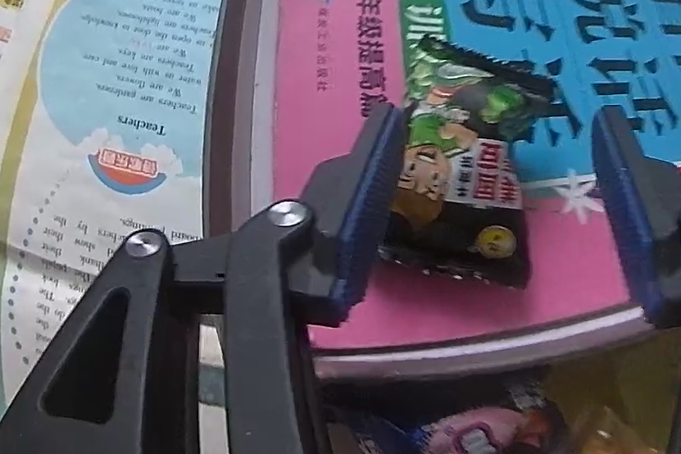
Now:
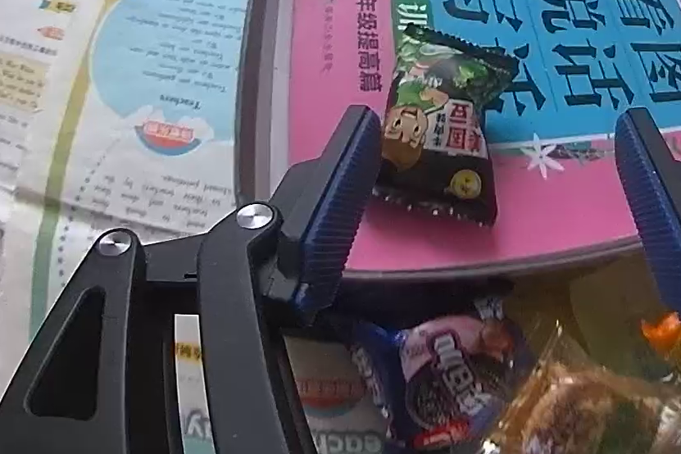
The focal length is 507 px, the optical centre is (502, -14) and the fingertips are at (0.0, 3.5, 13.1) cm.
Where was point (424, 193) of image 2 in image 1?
[443, 254]
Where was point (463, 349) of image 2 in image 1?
[496, 443]
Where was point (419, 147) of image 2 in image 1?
[440, 200]
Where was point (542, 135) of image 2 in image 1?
[579, 170]
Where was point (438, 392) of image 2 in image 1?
out of view
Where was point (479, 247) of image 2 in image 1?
[509, 314]
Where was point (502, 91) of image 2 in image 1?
[535, 119]
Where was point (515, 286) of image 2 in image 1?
[555, 369]
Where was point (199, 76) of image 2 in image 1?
[164, 93]
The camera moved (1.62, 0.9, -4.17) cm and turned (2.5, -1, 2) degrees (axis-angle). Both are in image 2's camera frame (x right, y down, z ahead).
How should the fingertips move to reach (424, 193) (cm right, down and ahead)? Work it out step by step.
Match in image 1: (443, 254)
Lens distortion: too large to triangulate
Depth by eye ~ 16.8 cm
Right of the camera ~ -2.8 cm
Down from the camera ~ 7.4 cm
Offset = (right, down, depth) - fingertips = (-2.8, 7.4, 16.8) - (0.0, 3.5, 13.1) = (-2.8, 3.9, 3.7) cm
Between the fingers? no
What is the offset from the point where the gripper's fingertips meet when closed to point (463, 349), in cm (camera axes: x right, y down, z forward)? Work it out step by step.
Match in image 1: (496, 443)
Lens distortion: too large to triangulate
Depth by eye ~ 12.7 cm
Right of the camera ~ -1.2 cm
Down from the camera ~ 11.2 cm
Offset = (right, down, depth) - fingertips = (-1.2, 11.2, 12.7) - (0.0, 3.5, 13.1) = (-1.2, 7.7, -0.4) cm
Between the fingers? no
